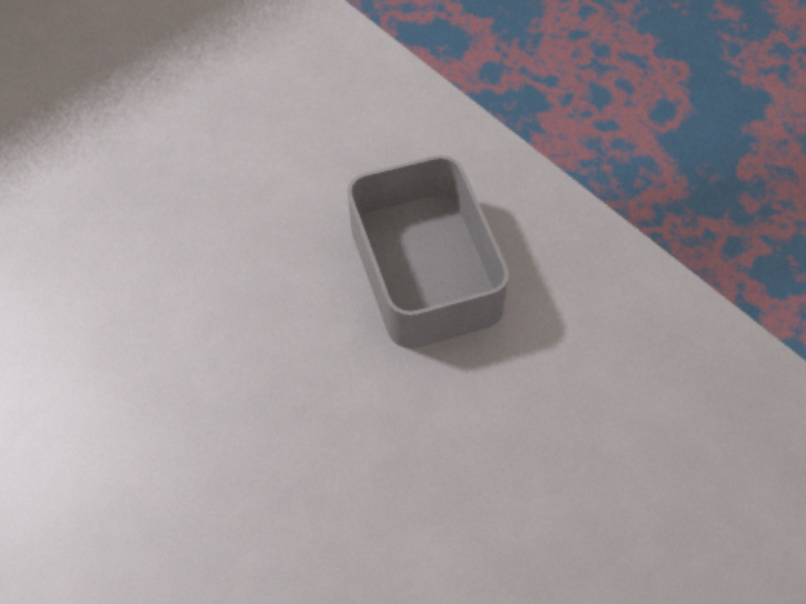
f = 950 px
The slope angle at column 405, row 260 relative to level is 0 degrees.
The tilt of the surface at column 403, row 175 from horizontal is 89 degrees.
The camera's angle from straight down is 33 degrees.
